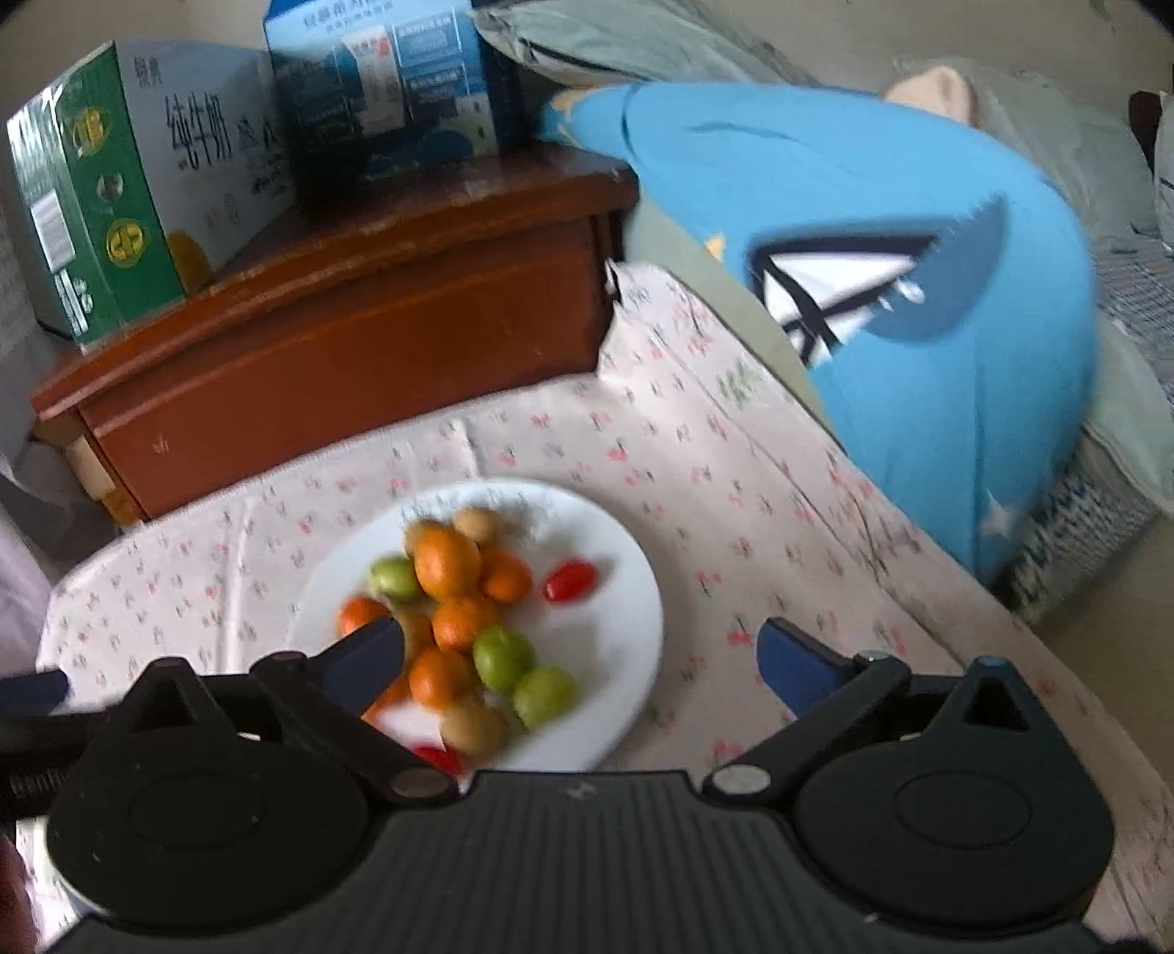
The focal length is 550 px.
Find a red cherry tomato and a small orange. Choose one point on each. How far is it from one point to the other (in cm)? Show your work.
Red cherry tomato: pixel (577, 577), depth ≈ 27.7 cm
Small orange: pixel (507, 581), depth ≈ 26.9 cm
Gap in the image plane ≈ 3.5 cm
Depth gap = 27.7 - 26.9 = 0.8 cm
Distance = √(gap in the image plane² + depth gap²) = √(3.5² + 0.8²) = 3.6 cm
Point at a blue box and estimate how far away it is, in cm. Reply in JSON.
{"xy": [385, 87], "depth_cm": 40.3}
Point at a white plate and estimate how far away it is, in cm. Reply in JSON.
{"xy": [605, 641], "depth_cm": 26.4}
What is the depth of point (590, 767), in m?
0.212
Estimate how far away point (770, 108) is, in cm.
18.5
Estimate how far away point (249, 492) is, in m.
0.384
